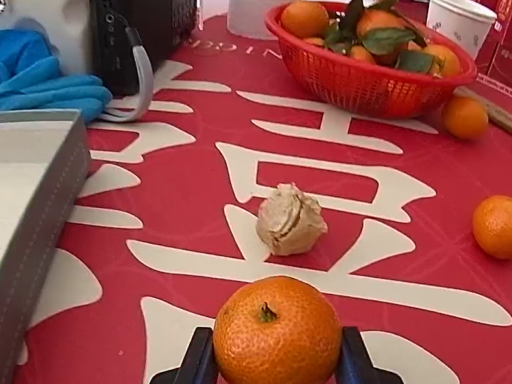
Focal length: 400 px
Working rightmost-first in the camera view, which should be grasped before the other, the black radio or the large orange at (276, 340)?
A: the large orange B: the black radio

A

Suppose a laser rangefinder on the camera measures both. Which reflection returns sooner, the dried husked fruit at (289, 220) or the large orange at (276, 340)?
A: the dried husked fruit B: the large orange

B

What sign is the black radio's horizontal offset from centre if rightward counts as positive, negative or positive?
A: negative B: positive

A

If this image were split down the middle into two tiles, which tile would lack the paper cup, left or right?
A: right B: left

B

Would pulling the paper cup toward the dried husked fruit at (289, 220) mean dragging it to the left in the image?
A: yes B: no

A

